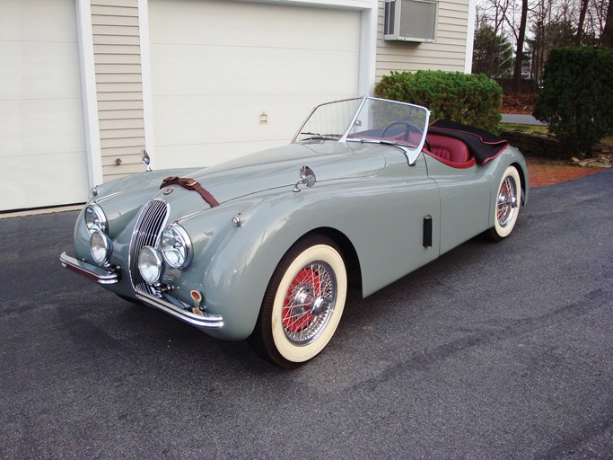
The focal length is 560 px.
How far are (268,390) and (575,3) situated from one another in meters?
35.5

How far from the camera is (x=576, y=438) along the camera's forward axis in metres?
2.47

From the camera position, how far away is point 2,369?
3.12m

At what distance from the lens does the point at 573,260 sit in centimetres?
477

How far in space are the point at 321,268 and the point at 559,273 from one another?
2338 millimetres

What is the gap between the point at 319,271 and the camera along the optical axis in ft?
10.5

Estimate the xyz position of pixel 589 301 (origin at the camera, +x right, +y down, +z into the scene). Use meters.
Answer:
(1.99, 0.50, 3.92)

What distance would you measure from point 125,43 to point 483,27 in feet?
114

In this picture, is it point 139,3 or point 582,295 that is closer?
point 582,295

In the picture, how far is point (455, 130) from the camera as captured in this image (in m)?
5.19

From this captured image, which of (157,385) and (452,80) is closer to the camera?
(157,385)

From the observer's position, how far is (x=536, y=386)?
2881mm

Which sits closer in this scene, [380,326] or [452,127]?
[380,326]

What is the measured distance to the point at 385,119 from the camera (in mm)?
4559

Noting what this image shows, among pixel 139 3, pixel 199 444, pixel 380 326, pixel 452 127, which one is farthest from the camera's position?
pixel 139 3

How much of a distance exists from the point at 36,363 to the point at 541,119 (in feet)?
31.0

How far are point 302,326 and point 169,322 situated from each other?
1.05 meters

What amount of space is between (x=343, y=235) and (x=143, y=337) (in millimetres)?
1417

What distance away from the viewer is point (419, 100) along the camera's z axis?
8562 mm

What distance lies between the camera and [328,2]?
8070mm

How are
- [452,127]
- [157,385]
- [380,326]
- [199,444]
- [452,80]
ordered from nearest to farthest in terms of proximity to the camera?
[199,444] → [157,385] → [380,326] → [452,127] → [452,80]

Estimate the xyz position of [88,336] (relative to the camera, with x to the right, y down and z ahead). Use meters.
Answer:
(-1.38, 0.67, 3.52)

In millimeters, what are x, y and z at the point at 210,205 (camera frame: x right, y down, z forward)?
(-536, -138, 3104)
